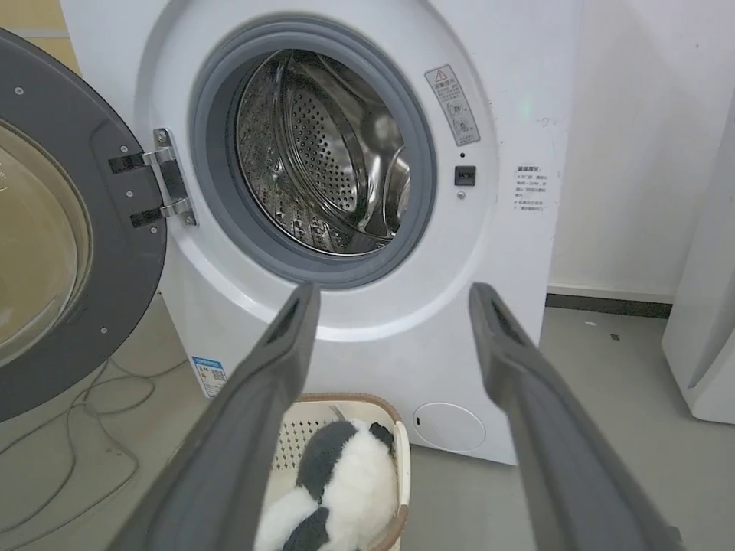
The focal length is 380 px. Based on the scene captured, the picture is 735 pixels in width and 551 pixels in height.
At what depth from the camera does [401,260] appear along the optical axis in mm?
491

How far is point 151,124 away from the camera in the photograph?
52.5cm

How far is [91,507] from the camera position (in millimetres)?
633

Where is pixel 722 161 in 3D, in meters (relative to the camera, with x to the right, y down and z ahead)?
(0.573, -0.185, 0.557)

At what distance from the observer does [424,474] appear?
0.617 metres

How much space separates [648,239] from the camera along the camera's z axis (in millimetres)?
803

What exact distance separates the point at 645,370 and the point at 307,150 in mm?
877

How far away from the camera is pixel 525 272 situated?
1.373ft

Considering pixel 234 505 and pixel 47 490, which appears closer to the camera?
pixel 234 505

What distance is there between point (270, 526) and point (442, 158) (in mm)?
480

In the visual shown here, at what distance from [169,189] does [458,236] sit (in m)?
0.410

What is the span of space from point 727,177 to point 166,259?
904mm

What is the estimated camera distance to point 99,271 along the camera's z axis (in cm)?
50.2

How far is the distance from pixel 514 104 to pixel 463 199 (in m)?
0.113

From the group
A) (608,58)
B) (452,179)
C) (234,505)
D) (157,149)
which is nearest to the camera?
(234,505)

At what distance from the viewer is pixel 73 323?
500mm

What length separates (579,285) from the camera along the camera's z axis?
91.3cm

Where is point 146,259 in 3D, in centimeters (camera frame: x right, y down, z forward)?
(-31.0, -2.3, 54.1)

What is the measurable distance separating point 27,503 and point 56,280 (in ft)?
1.579

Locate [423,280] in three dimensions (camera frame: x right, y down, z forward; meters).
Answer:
(0.074, 0.006, 0.492)

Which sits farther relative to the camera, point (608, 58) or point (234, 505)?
point (608, 58)

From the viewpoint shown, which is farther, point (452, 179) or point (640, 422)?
point (640, 422)

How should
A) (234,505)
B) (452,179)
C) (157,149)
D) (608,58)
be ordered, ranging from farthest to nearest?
(608,58) > (157,149) > (452,179) > (234,505)
